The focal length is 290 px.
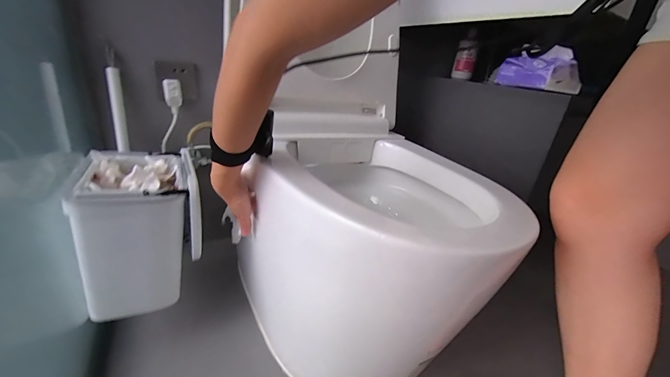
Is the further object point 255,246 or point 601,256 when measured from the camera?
point 255,246

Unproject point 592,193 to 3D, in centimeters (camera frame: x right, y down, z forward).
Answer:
(29.8, 0.5, 33.5)

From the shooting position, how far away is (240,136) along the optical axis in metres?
0.346

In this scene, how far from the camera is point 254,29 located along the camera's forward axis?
0.847ft

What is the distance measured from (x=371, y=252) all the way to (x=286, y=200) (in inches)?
7.65

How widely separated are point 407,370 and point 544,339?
0.303m

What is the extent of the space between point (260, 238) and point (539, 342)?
58.8 cm

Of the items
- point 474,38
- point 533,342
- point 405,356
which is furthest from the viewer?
point 474,38

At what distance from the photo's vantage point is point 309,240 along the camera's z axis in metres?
0.563

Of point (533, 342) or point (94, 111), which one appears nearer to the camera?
point (533, 342)

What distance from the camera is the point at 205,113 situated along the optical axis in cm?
77.2

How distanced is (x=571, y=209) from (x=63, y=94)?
990 mm

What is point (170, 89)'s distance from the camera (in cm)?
66.6

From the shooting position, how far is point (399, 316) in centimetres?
53.6

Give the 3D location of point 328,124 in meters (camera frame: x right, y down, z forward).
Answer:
(-0.014, -0.138, 0.632)

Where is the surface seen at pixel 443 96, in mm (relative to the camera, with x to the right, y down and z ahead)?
(415, -352, 1105)

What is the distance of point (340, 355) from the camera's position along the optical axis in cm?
52.3

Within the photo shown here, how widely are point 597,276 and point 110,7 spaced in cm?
83.1

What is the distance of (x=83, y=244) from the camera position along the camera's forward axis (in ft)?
1.337

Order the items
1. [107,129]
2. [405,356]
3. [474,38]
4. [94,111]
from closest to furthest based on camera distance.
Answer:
[405,356] → [94,111] → [107,129] → [474,38]

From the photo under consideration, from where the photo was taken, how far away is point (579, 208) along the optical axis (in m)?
0.341

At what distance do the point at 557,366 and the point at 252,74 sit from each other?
0.715m

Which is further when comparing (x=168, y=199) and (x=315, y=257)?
(x=315, y=257)
